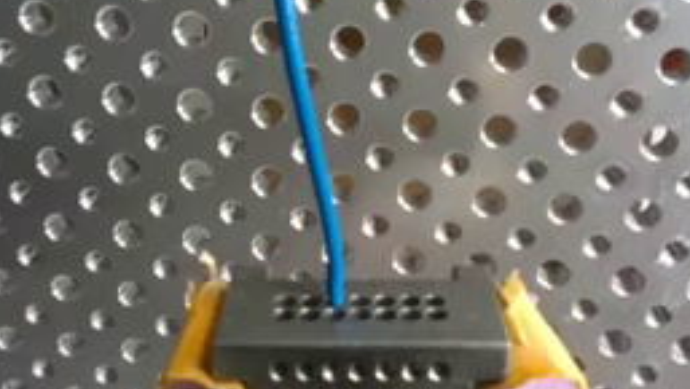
Report the depth value at pixel x=387, y=304.
A) 4.7 in
B) 1.4 in
C) 0.8 in
D) 2.6 in
Answer: A
Report the depth value at pixel x=41, y=108.
A) 5.5 in
B) 8.6 in
C) 20.9 in
D) 13.4 in
Answer: B
Report the depth value at pixel x=261, y=57.
A) 3.7 in
B) 17.8 in
C) 8.2 in
D) 39.0 in
Answer: C
Report the depth value at the black connector at x=361, y=339.
A) 4.3 in
B) 2.8 in
Answer: A
Report the depth value at pixel x=371, y=360.
A) 7.9 in
B) 4.3 in
Answer: B
Report the depth value at pixel x=248, y=33.
A) 2.3 in
B) 15.1 in
C) 8.1 in
D) 4.3 in
Answer: C
How far away from the viewer does pixel x=455, y=119 sit?
A) 8.2 in
B) 1.8 in
C) 17.8 in
D) 3.8 in
Answer: A
Report the depth value at pixel x=546, y=213.
A) 5.7 in
B) 3.8 in
C) 8.5 in
Answer: C
